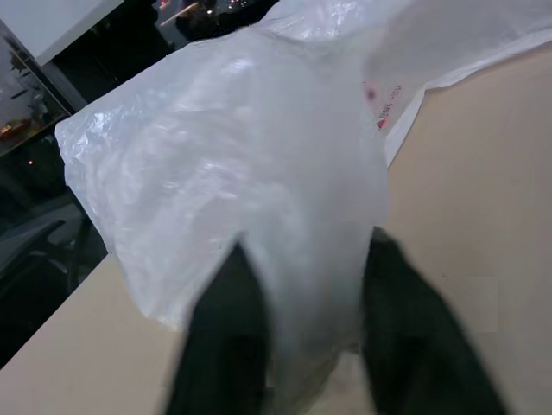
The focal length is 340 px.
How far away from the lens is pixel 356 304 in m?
0.06

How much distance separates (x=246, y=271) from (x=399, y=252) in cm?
2.8

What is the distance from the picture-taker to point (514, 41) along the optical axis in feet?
0.76

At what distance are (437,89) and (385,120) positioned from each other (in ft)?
0.16

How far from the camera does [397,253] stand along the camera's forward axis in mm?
62

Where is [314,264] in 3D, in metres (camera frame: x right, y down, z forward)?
(0.007, 0.011, 0.066)

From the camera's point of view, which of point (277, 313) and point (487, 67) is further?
point (487, 67)

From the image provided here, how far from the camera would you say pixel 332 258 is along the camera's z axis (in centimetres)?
6.6

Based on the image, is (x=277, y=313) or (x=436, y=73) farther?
(x=436, y=73)

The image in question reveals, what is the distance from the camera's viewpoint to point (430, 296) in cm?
6.4

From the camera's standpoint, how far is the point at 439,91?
9.55 inches

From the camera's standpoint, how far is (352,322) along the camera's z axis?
0.07 metres

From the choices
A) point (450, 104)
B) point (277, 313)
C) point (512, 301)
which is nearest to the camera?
point (277, 313)

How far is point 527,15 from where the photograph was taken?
223 mm

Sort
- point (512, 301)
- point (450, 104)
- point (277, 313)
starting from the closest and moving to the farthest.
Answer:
point (277, 313)
point (512, 301)
point (450, 104)

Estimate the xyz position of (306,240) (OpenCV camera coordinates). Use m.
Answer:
(0.006, 0.007, 0.067)

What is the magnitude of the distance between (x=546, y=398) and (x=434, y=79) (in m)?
0.22

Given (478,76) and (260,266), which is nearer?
(260,266)

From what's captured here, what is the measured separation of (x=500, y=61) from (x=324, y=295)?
0.834ft

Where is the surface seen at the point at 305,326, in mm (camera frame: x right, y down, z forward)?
(6, 23, 64)

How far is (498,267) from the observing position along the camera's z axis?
122 millimetres
